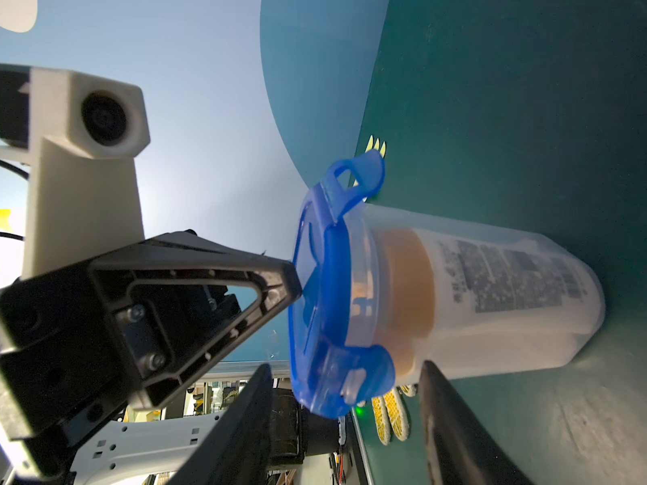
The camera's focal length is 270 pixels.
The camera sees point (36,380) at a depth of 9.9 cm.
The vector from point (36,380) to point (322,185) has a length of 11.6 cm.
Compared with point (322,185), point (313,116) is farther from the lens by 40.5 cm.
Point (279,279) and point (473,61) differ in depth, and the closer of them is point (279,279).
